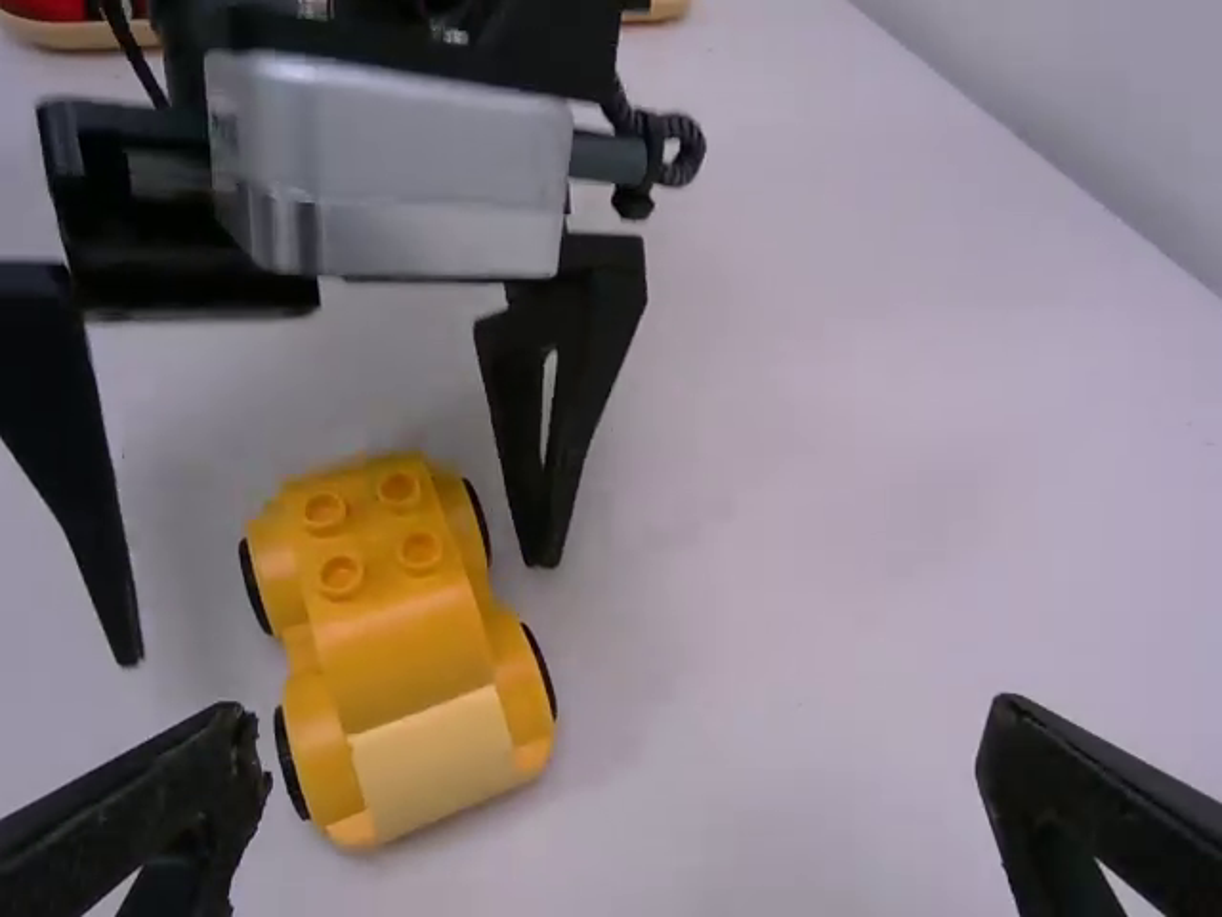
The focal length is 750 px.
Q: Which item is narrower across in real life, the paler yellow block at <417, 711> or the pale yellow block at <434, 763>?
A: The pale yellow block.
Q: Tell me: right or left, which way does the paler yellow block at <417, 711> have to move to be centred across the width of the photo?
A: Right.
